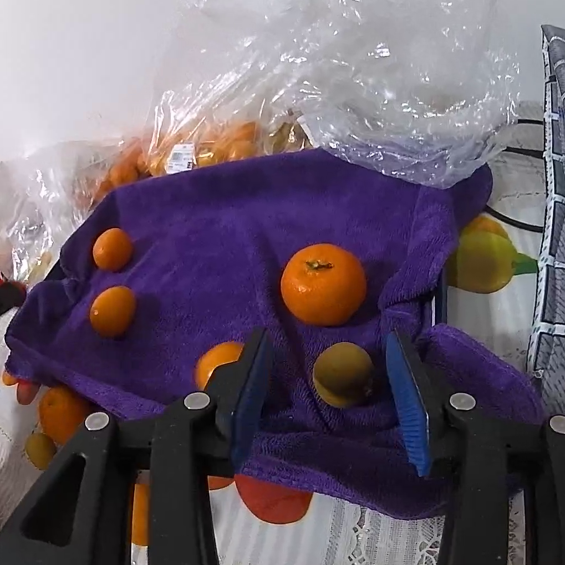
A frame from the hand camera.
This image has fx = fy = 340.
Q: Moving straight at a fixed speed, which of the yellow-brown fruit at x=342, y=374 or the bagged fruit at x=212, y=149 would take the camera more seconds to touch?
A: The bagged fruit
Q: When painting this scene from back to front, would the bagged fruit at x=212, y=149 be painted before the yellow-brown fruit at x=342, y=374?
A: Yes
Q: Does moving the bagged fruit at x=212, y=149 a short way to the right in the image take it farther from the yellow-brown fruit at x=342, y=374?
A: No
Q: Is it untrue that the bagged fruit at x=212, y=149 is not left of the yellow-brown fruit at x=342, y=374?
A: Yes
